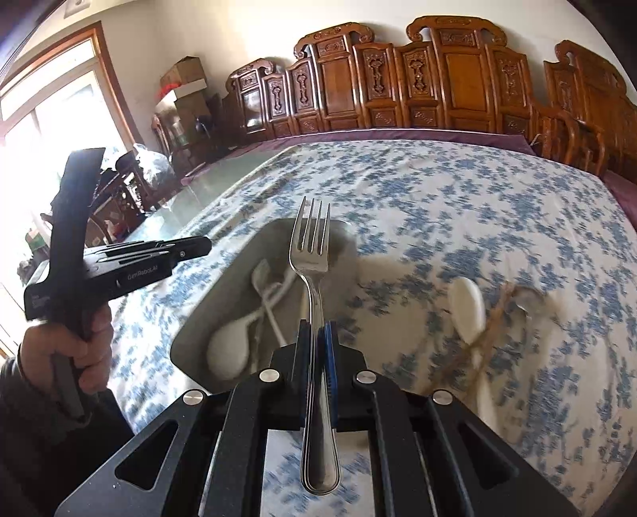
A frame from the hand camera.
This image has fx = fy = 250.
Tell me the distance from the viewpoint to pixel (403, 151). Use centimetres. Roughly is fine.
51 centimetres.

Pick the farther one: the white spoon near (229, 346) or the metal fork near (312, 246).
The white spoon.

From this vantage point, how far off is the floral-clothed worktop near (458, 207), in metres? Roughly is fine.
0.31 metres.

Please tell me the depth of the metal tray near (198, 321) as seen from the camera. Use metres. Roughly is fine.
0.22 metres.

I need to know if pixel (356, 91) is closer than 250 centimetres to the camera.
Yep.

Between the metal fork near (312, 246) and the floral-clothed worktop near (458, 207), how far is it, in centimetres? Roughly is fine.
26 centimetres.

